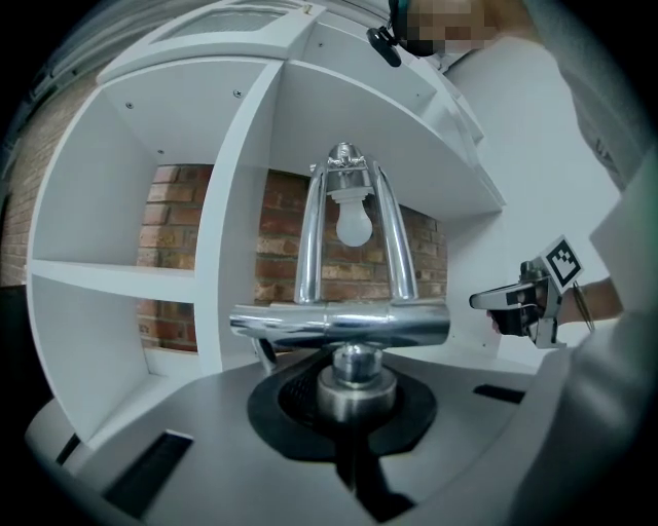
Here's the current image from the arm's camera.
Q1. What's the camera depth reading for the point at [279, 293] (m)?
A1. 0.38

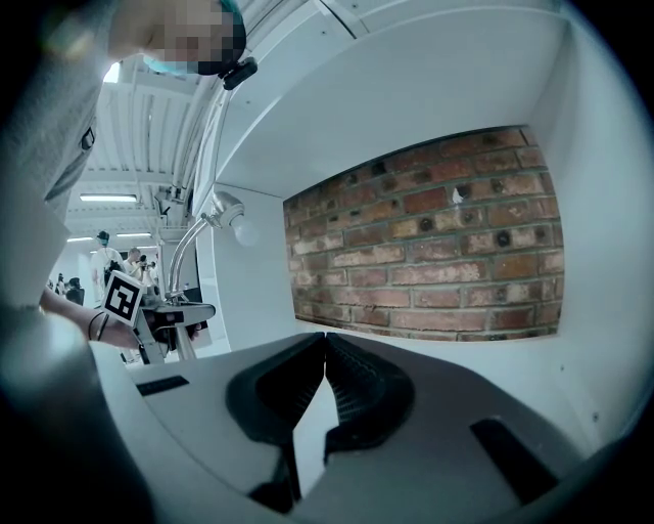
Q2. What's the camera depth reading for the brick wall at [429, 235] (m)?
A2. 0.32

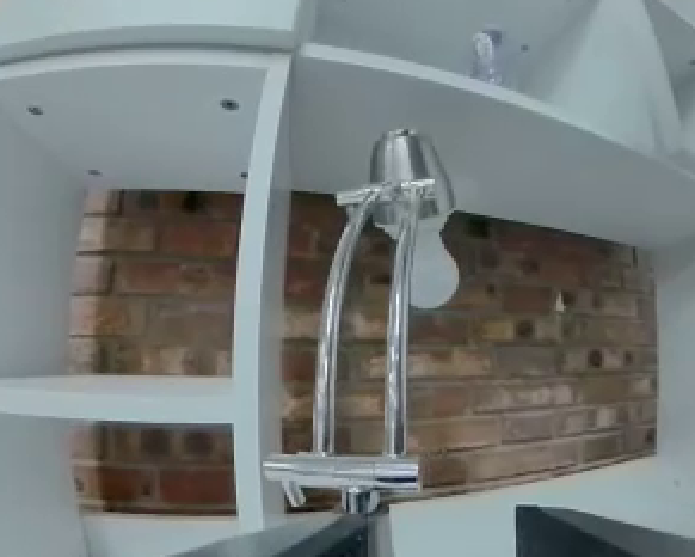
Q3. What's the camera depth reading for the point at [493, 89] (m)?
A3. 0.28

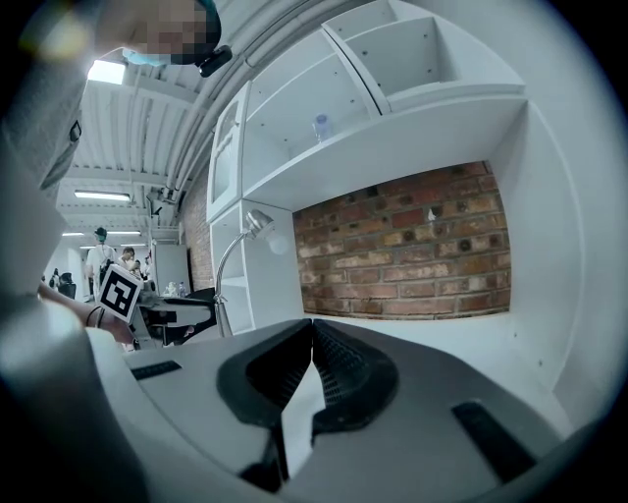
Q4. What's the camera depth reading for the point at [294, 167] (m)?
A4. 0.30

